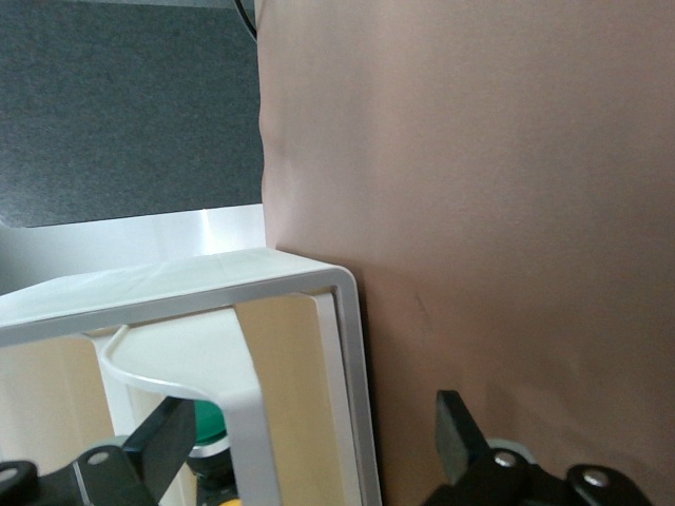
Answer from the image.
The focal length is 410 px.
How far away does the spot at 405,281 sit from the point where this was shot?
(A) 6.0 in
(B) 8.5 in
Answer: (B)
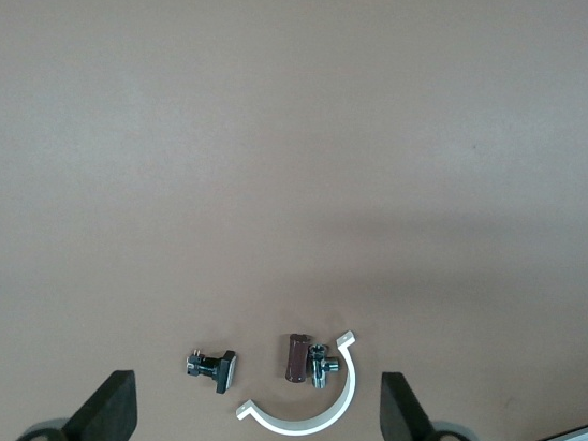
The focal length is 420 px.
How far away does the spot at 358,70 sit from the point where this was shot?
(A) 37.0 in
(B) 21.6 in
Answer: (B)
